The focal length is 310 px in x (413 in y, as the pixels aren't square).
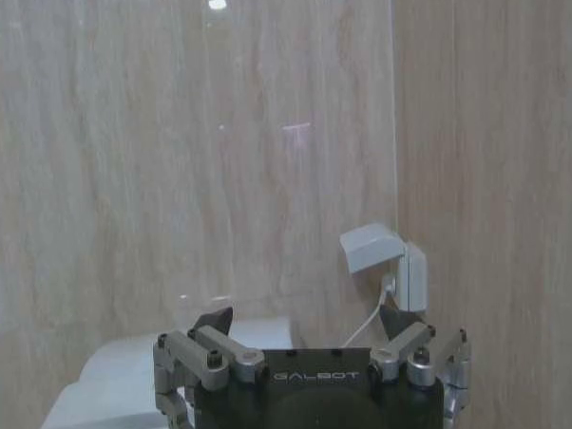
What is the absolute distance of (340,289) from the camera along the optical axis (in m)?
0.756

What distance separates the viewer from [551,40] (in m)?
0.304

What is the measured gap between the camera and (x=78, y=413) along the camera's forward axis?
1.602 ft

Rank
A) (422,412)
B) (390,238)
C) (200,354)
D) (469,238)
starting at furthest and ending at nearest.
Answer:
(390,238) > (469,238) > (200,354) > (422,412)

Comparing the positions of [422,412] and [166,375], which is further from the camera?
[166,375]

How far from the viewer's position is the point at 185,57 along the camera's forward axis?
0.686 metres

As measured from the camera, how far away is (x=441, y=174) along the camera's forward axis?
524 millimetres

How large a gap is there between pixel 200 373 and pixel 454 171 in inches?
18.58

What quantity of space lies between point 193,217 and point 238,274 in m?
0.146

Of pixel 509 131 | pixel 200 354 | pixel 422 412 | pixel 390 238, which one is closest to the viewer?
pixel 422 412

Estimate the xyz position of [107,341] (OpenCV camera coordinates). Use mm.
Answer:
(-438, 235, 768)

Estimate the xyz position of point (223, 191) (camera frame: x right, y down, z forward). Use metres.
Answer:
(-0.143, -0.040, 0.724)

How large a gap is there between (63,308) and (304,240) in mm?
597

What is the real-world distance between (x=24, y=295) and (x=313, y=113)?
0.760 meters

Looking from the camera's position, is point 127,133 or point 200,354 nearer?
point 200,354

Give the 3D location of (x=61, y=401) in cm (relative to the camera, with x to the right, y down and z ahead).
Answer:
(-36.8, 23.1, 51.2)

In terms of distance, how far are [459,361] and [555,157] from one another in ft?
0.833

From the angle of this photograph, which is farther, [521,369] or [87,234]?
[87,234]

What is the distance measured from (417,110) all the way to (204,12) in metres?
0.472

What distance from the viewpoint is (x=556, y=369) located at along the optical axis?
0.316 m

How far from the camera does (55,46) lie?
0.686m

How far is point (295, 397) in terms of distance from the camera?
12.7cm

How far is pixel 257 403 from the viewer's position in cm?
12.7
